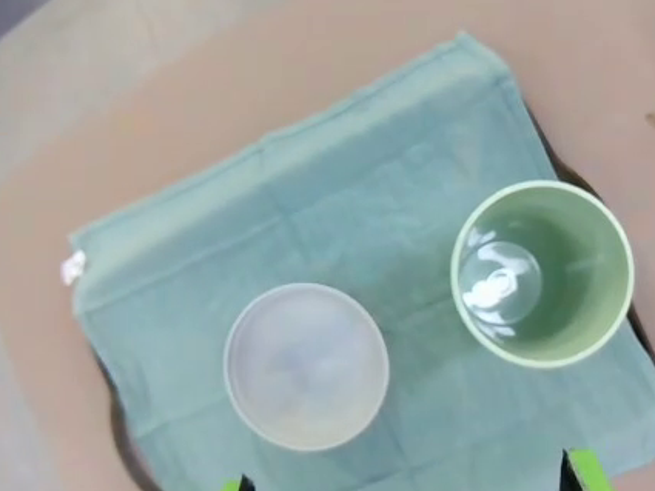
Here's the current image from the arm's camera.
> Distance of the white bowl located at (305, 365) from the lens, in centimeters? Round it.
About 39 centimeters.
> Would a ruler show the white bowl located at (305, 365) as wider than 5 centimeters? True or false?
True.
